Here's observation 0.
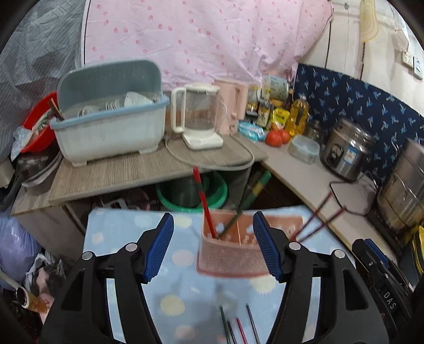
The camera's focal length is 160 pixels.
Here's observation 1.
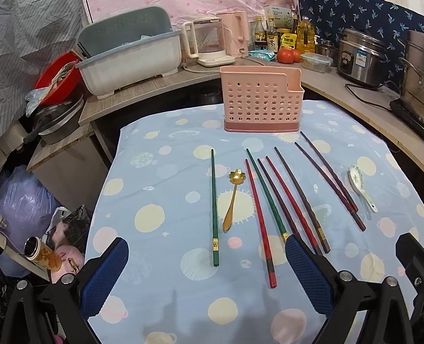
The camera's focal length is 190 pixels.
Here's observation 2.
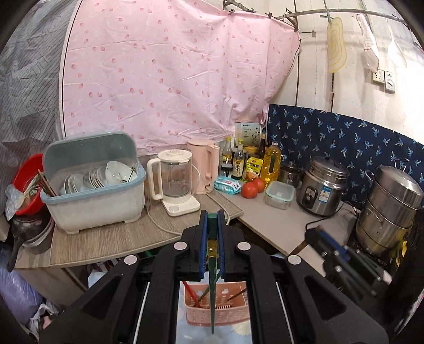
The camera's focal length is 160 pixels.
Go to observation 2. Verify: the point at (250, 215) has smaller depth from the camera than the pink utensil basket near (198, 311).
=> No
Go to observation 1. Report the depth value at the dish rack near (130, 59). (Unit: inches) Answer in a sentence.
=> The distance from the camera to the dish rack near (130, 59) is 21.6 in.
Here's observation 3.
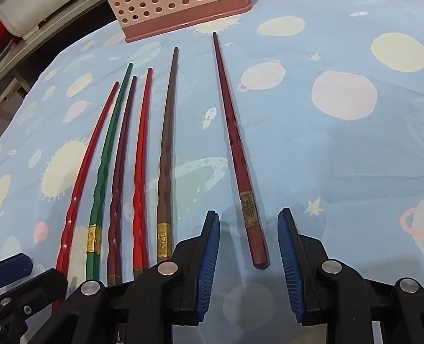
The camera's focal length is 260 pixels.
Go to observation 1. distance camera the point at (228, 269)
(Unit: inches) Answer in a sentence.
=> The depth of the point at (228, 269) is 8.8 in.
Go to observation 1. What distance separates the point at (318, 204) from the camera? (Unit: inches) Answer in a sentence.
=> The estimated depth of the point at (318, 204) from the camera is 11.0 in.
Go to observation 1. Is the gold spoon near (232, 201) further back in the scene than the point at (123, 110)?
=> No
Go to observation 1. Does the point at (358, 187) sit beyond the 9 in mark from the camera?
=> Yes
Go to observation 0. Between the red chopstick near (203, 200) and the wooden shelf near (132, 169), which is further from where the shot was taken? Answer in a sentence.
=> In terms of distance to the camera, between the wooden shelf near (132, 169) and the red chopstick near (203, 200) the larger belongs to the wooden shelf.
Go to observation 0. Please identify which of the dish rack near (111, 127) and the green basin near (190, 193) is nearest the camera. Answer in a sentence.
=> Looking at the dish rack near (111, 127) and the green basin near (190, 193), the camera sits closer to the dish rack.
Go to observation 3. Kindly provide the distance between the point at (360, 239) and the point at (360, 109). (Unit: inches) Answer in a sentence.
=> In the real scene, the point at (360, 239) and the point at (360, 109) are separated by 3.4 in, point to point.
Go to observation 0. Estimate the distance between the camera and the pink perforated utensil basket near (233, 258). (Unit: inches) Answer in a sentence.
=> Relative to the camera, the pink perforated utensil basket near (233, 258) sits at a depth of 9.6 in.
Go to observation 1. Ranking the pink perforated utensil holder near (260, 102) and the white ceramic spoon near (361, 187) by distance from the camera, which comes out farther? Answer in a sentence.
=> Of the two, the pink perforated utensil holder near (260, 102) and the white ceramic spoon near (361, 187), the farther is the pink perforated utensil holder.
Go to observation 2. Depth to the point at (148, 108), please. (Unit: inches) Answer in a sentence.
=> The distance between the lens and the point at (148, 108) is 25.9 in.
